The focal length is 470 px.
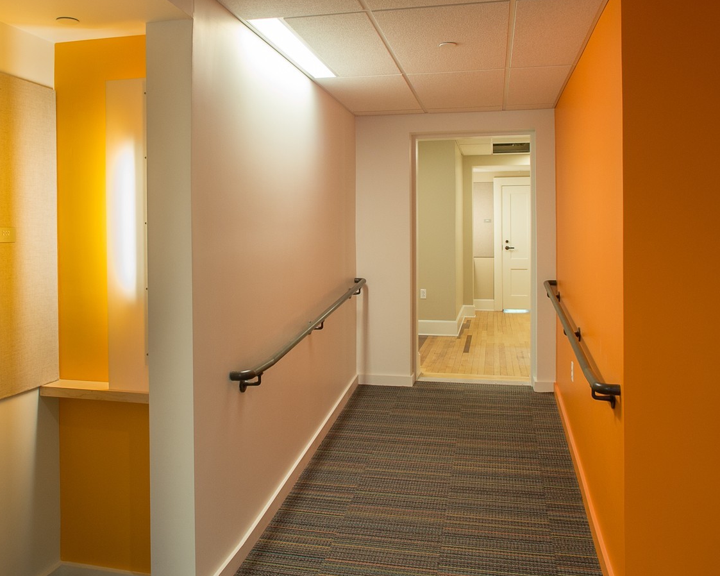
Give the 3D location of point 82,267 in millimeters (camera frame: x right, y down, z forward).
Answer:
(-1258, -133, 2594)

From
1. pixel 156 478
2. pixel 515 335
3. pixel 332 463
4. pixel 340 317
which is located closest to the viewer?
pixel 156 478

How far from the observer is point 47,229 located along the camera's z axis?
2.54 metres

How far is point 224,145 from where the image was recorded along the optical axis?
2.27 metres

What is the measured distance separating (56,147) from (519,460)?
3.16m

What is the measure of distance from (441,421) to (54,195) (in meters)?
2.88

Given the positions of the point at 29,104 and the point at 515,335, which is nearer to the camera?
the point at 29,104

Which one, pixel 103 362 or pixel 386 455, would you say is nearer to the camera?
pixel 103 362

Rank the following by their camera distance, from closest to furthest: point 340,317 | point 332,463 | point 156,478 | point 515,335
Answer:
1. point 156,478
2. point 332,463
3. point 340,317
4. point 515,335

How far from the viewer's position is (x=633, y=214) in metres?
1.65

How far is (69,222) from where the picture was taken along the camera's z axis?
259cm

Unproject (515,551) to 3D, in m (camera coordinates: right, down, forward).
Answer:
(0.80, 1.27, 2.33)

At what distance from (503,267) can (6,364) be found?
7.08 m

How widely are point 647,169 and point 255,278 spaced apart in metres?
1.95

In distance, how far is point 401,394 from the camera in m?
4.49

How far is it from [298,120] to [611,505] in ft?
9.10

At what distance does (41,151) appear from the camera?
2476mm

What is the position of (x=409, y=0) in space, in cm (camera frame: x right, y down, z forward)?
(24, -127, 195)

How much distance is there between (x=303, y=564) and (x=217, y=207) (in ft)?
5.62

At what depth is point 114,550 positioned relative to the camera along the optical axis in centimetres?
266

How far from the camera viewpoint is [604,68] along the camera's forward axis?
1.89 meters

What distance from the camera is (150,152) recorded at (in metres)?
2.07

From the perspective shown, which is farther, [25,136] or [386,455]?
[386,455]
